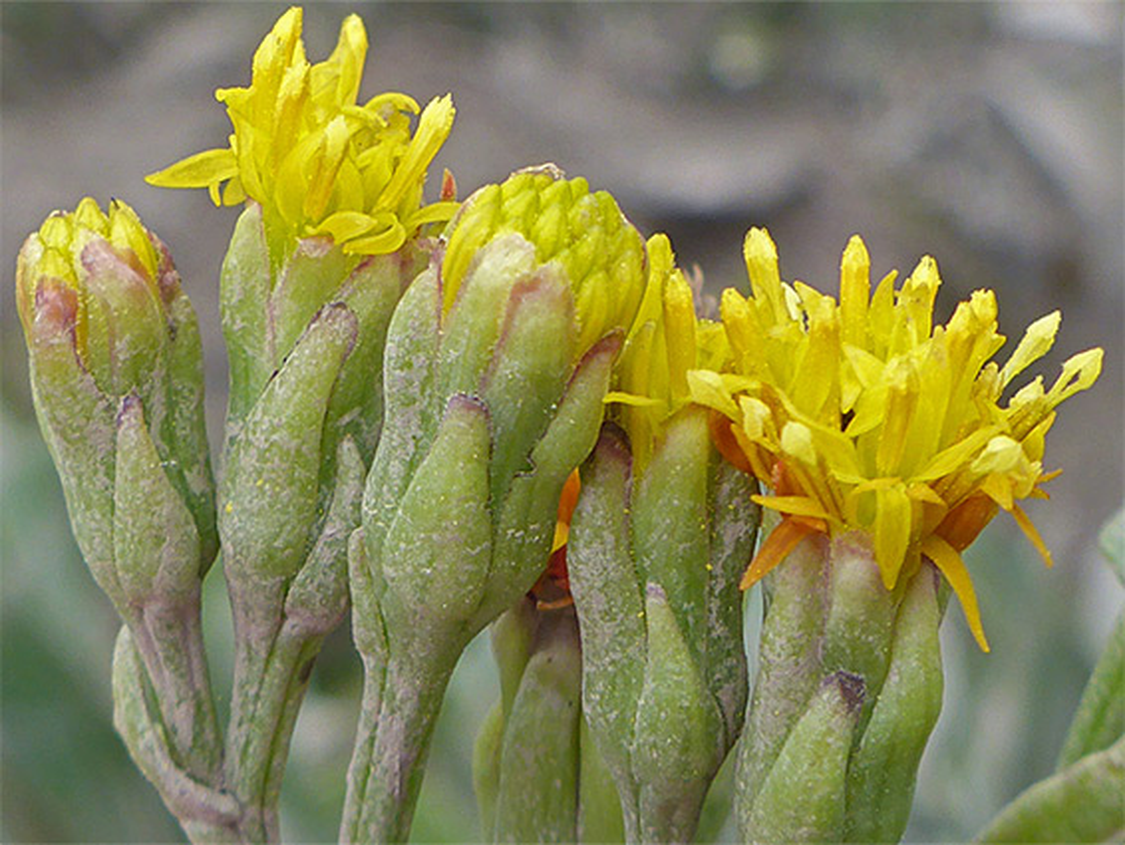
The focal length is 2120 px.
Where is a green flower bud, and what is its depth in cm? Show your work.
Position in the image: (136, 474)
Edge pixels: (88, 199), (195, 832)
Size in pixels = sqrt((195 - 88)^2 + (832 - 199)^2) = 642 px
Real size ≈ 1.6 cm
Distance = focal length * real size / size in pixels = 2120 * 1.6 / 642 = 5.3 cm
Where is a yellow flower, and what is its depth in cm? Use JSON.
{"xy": [881, 412], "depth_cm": 4.6}
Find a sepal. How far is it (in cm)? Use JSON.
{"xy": [283, 458], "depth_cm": 5.1}
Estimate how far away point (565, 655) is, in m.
0.053
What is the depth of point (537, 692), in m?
0.053
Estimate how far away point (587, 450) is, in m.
0.048
